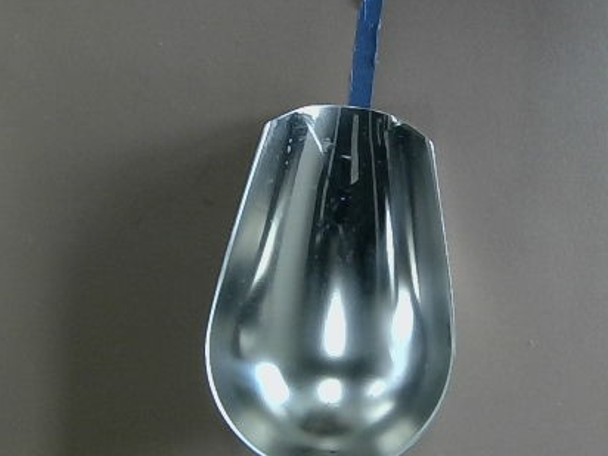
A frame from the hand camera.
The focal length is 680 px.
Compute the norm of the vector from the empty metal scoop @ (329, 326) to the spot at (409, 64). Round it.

About 5 inches

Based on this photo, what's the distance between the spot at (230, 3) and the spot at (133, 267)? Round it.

About 5 inches

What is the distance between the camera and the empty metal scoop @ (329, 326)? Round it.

About 11 inches

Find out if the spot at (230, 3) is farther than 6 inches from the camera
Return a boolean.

True

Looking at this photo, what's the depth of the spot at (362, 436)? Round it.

About 11 inches

